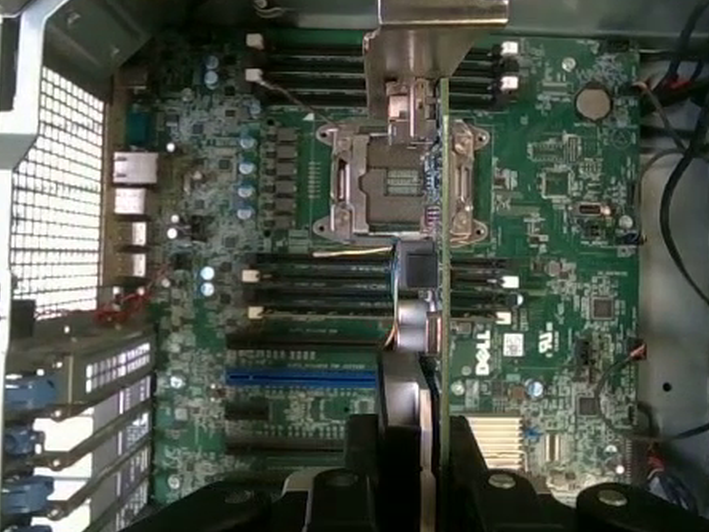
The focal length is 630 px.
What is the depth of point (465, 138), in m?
0.37
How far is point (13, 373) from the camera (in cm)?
24.5
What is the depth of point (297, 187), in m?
0.37
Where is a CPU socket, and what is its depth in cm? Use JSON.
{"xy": [385, 186], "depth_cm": 37.1}
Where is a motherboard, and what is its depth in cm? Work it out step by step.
Location: (283, 195)
Opposite edges: (160, 265), (638, 263)
Span in the image = √((638 − 160)² + (265 − 263)²) = 478 px
Real span ≈ 28.2 cm
Depth = focal length × real span ÷ span in the image = 630 × 28.2 ÷ 478 = 37.2 cm
